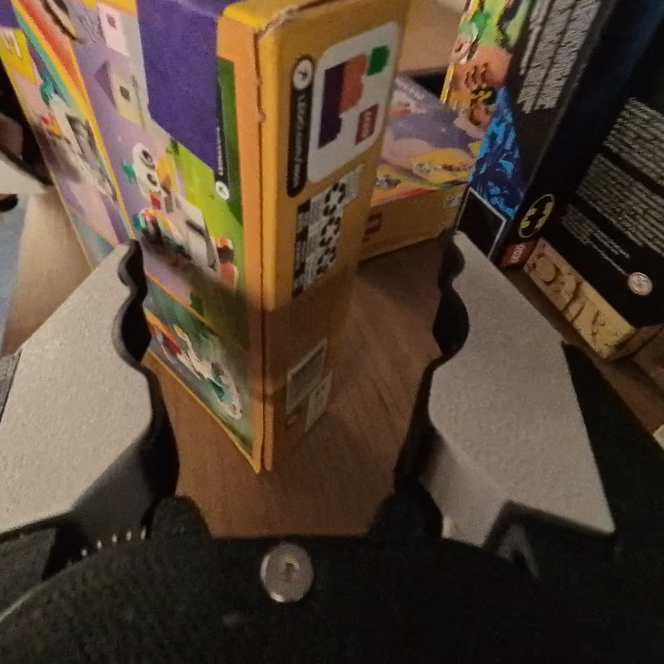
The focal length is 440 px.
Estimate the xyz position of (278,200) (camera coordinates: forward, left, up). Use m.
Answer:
(0.089, 0.012, 0.029)

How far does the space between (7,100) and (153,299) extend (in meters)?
0.156

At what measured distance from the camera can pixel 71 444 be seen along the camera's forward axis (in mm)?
69

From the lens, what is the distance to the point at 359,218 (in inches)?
5.01

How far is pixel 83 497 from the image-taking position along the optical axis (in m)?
0.063

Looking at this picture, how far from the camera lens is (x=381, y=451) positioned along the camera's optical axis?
0.741 ft

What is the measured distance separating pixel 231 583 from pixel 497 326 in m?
0.070

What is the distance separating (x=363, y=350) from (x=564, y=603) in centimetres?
20.0

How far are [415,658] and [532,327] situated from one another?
0.220ft

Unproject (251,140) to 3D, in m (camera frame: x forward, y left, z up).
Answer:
(0.080, 0.016, 0.038)

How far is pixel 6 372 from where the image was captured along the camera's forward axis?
78 millimetres

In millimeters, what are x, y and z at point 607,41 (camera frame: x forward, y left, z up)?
(182, -118, 127)

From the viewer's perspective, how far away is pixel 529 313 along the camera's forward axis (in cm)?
10.0

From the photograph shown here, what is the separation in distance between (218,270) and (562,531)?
0.310ft

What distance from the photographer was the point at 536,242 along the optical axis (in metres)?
0.284

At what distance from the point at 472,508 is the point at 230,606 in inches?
1.49

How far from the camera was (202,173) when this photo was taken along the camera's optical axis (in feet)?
0.318

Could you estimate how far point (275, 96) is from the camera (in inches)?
2.83
